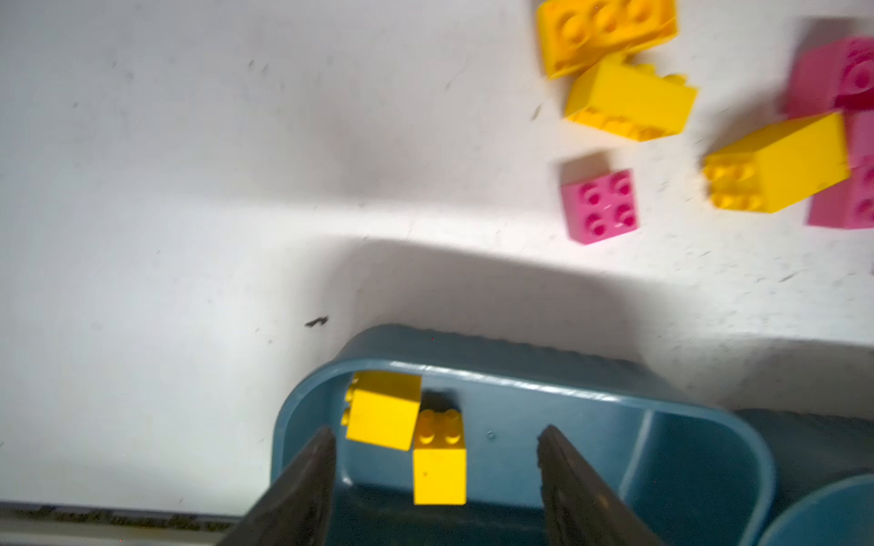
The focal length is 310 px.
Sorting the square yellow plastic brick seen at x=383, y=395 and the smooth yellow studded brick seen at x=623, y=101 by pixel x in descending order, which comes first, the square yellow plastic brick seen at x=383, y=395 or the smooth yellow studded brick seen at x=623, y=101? The smooth yellow studded brick.
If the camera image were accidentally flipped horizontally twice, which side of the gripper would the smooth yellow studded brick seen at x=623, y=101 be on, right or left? Right.
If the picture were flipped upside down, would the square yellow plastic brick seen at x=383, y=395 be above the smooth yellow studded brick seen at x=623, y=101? Yes.
